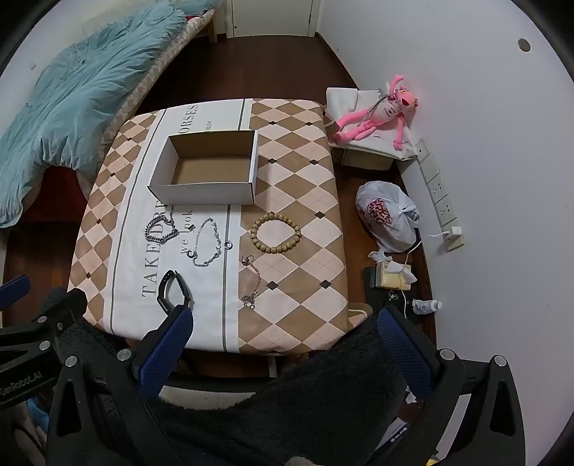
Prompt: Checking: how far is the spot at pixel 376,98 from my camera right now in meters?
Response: roughly 0.826 m

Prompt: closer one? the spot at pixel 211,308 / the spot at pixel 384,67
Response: the spot at pixel 211,308

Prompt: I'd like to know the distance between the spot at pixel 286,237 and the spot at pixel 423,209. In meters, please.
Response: roughly 0.678 m

